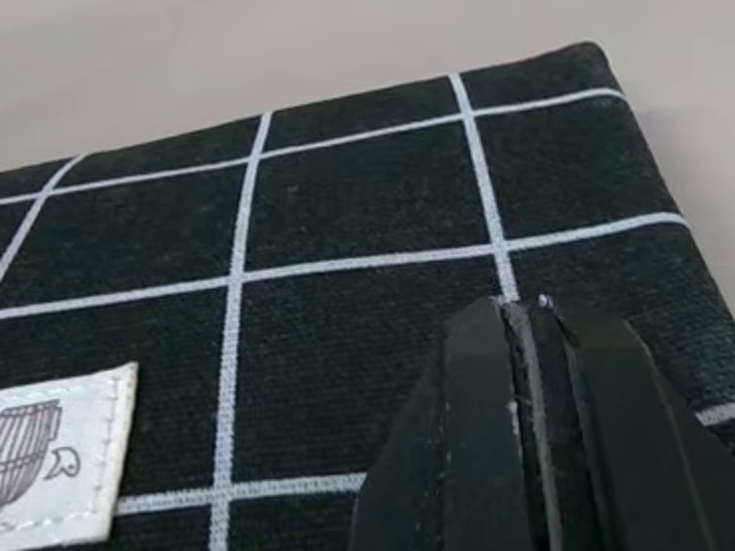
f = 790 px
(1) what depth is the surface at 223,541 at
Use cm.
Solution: 10.1
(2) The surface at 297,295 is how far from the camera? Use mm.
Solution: 128
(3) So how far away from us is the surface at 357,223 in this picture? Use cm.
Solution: 13.6
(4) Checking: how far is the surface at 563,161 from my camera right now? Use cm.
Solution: 13.7
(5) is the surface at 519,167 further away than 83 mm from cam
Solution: yep
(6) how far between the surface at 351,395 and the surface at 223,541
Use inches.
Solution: 1.0
